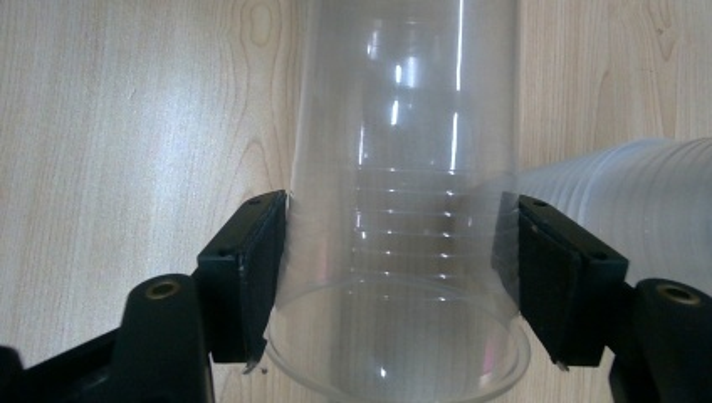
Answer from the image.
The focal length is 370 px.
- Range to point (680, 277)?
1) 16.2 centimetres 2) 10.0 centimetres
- 2)
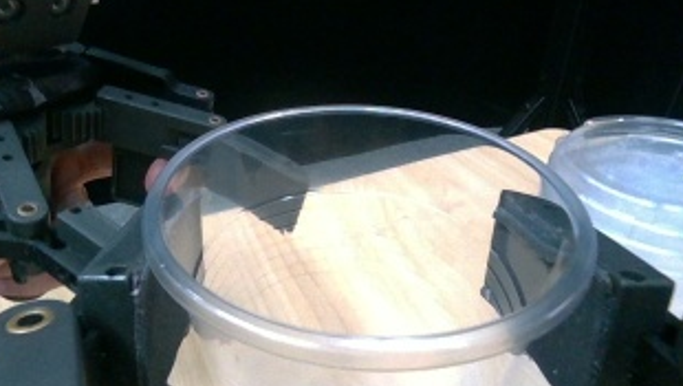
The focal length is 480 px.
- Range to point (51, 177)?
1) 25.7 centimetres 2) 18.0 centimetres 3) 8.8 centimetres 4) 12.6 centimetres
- 2)
